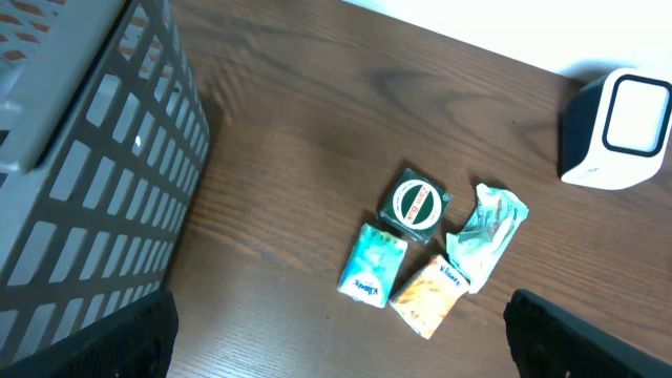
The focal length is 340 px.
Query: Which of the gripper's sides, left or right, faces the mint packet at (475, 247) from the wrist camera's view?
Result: right
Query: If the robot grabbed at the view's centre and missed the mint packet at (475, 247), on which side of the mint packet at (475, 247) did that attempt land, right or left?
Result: left
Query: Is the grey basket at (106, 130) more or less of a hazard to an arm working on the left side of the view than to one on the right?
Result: more
